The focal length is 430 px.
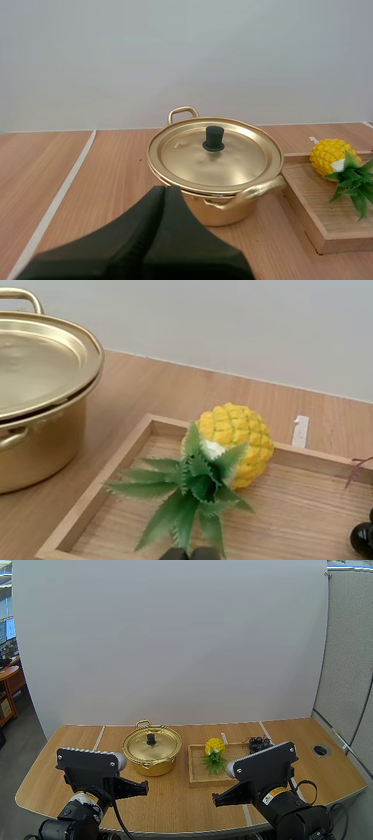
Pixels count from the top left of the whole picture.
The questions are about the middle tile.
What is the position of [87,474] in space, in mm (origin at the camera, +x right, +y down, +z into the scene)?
(-74, 42, 337)

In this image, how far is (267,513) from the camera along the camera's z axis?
11.61 inches

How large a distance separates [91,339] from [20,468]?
0.381ft

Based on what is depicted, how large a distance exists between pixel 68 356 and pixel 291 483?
0.196 metres

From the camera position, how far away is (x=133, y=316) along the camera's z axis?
0.495 metres

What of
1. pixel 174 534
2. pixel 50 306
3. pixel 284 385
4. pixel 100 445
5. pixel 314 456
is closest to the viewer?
pixel 174 534

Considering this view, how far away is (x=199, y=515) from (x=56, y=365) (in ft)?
0.527

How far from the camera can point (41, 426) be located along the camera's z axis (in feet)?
0.949

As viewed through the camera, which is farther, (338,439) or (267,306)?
(267,306)

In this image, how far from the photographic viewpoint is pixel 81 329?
0.369 meters

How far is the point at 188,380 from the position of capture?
47.6cm

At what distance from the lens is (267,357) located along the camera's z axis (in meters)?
0.470

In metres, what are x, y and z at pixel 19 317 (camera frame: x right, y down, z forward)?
(-0.140, -0.086, 0.391)

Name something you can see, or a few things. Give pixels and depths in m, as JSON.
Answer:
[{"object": "pineapple", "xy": [235, 437], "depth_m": 0.276}]

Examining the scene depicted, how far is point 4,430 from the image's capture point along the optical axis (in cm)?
26.7

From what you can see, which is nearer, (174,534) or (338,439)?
(174,534)

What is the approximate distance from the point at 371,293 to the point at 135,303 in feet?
0.806

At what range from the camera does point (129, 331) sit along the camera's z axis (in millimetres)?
507
